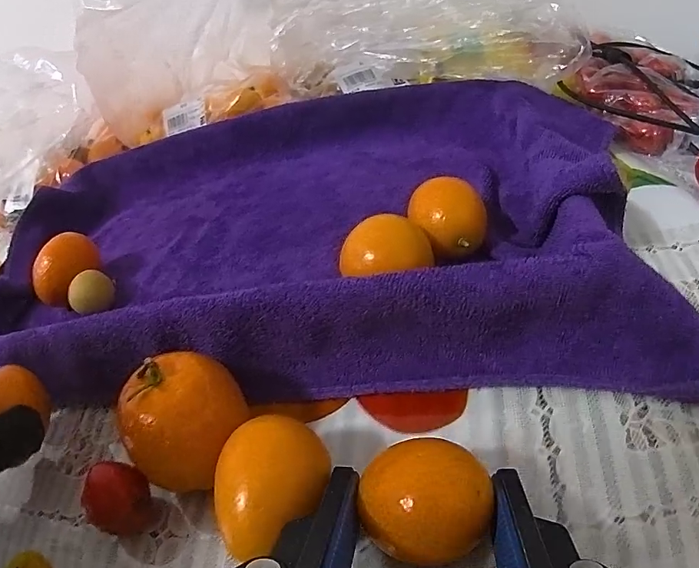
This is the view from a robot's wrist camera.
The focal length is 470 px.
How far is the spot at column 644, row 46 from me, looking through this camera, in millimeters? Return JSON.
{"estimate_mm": 295}
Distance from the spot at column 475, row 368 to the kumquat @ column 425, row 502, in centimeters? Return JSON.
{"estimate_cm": 5.8}
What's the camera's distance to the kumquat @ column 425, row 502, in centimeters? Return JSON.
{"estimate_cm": 9.3}
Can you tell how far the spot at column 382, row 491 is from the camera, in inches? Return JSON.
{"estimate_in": 3.9}
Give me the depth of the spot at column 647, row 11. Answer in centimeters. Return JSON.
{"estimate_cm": 35.7}
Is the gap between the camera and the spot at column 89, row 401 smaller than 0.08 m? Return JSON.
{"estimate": false}
